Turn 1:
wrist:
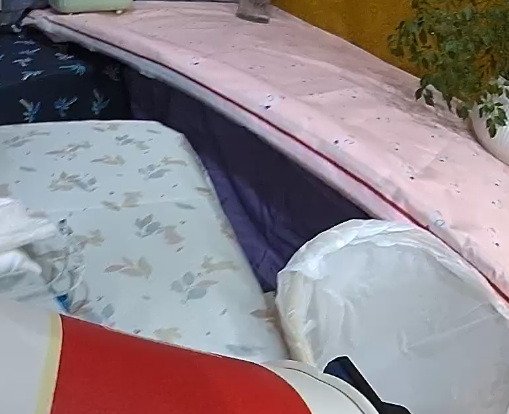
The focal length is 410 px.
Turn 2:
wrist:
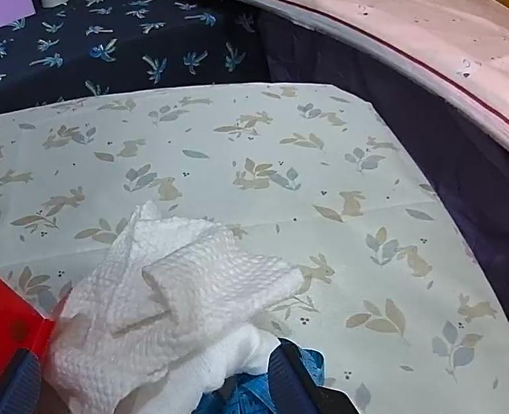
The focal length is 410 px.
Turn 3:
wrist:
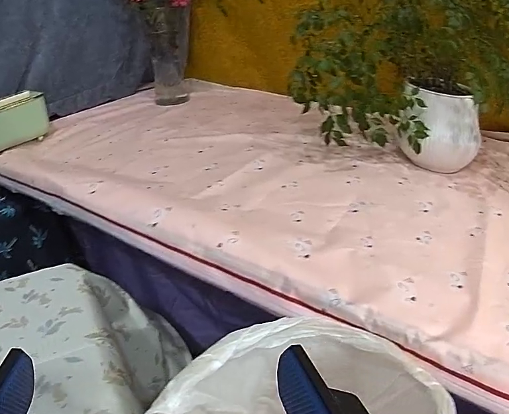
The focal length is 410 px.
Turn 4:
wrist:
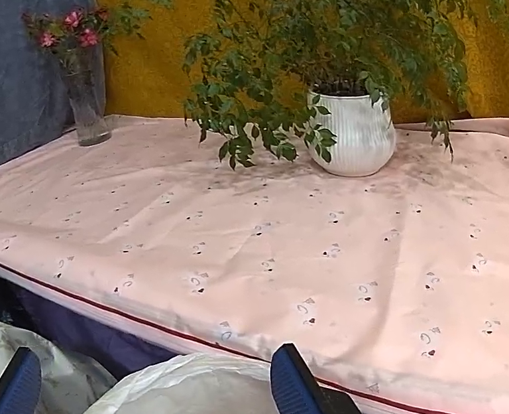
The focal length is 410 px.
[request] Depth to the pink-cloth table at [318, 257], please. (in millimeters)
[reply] 480 mm
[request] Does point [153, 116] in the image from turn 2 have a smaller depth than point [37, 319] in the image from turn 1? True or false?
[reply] False
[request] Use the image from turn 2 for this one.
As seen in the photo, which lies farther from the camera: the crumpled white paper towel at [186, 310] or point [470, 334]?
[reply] Point [470, 334]
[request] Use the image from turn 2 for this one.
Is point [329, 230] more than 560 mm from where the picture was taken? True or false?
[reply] False
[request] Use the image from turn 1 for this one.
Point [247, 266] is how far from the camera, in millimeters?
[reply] 332 mm
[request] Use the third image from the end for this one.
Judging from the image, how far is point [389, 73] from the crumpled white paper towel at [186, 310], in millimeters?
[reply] 547 mm
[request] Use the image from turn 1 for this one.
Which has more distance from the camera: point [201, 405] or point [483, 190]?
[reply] Point [483, 190]
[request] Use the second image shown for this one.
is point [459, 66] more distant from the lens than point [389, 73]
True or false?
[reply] False
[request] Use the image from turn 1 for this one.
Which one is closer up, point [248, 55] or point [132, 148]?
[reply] Point [132, 148]
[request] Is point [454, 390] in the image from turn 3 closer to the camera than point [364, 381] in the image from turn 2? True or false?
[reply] False
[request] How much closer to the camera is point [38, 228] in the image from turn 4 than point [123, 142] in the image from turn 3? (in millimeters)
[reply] 223 mm
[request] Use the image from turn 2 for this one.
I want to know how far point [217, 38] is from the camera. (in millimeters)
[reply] 668 mm
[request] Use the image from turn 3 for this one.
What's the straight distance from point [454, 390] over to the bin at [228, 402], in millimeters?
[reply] 216 mm
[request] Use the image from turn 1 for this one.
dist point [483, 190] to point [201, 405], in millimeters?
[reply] 565 mm
